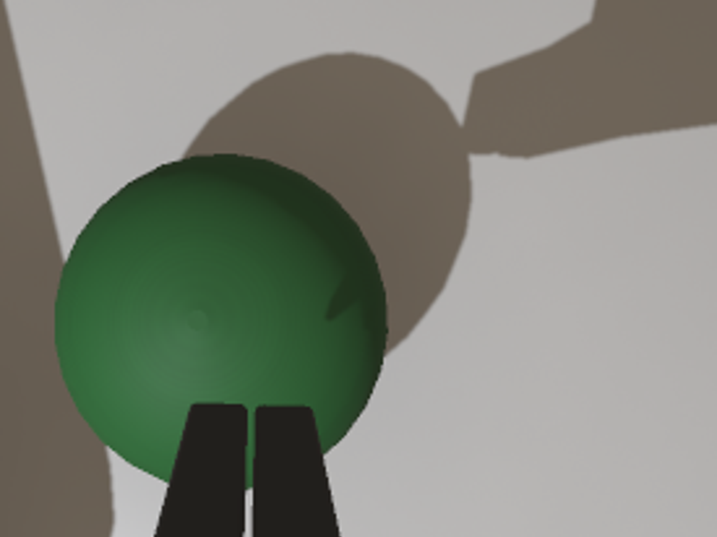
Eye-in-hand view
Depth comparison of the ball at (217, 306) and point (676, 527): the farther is point (676, 527).
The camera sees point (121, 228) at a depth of 15 cm.
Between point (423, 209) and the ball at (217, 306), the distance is 7 cm.
